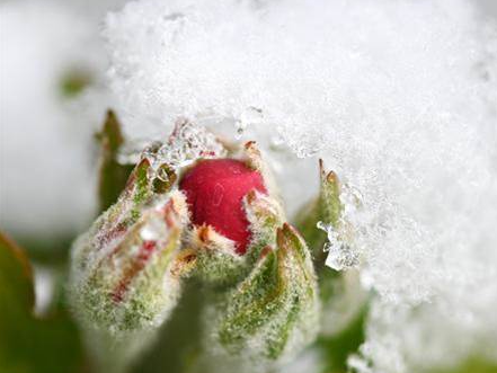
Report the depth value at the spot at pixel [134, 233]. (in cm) 9.3 cm
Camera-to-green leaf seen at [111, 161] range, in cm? 10.7 cm
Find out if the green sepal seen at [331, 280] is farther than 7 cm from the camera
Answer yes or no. yes
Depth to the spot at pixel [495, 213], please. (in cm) 11.4 cm
